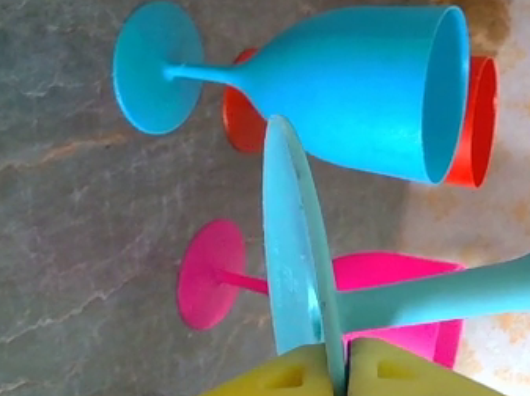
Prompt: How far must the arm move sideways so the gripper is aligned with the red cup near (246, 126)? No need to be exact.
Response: Left 0.08 m

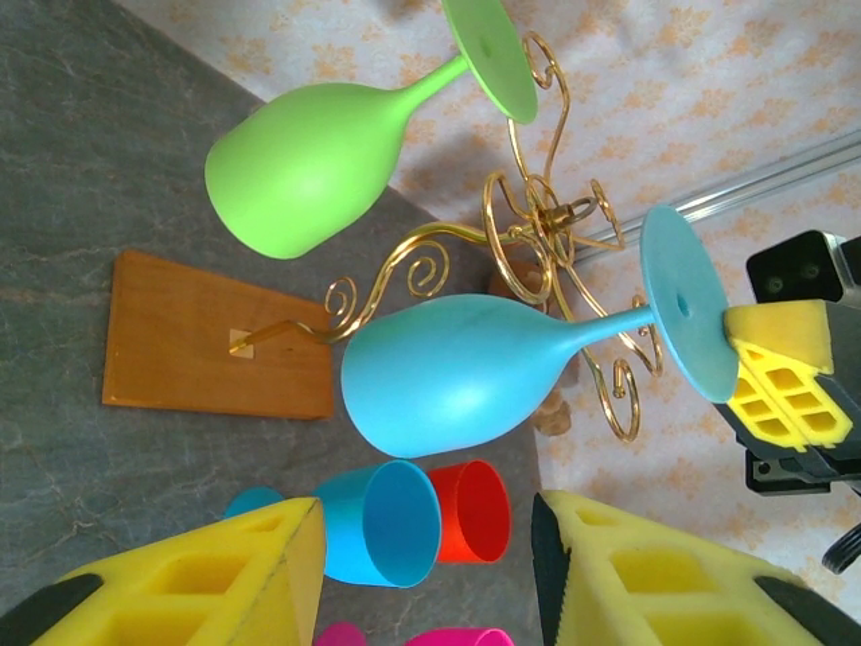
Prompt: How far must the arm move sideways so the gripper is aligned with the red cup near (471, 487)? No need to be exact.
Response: Right 0.04 m

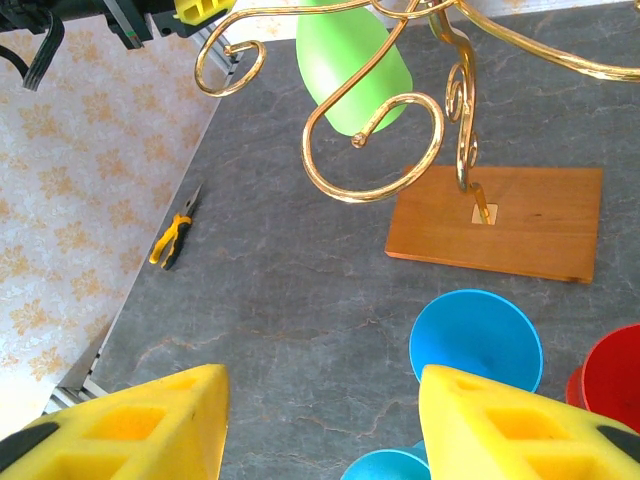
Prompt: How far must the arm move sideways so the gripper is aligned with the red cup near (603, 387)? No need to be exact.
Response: Right 0.19 m

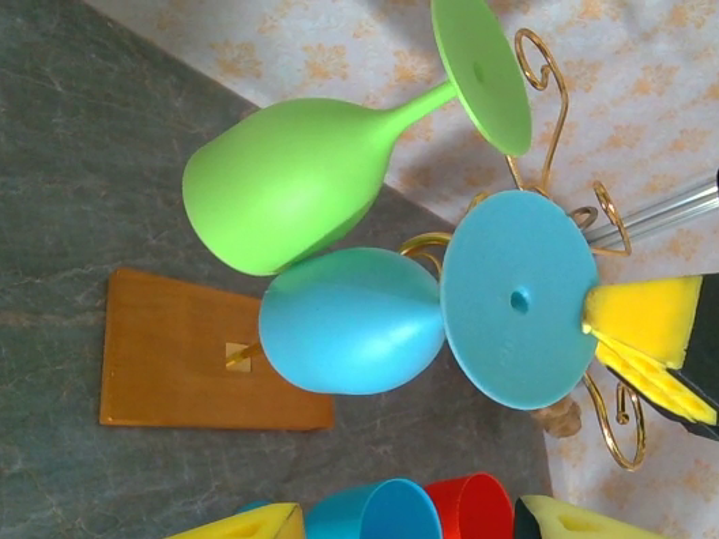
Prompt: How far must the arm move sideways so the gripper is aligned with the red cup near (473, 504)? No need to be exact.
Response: Right 0.05 m

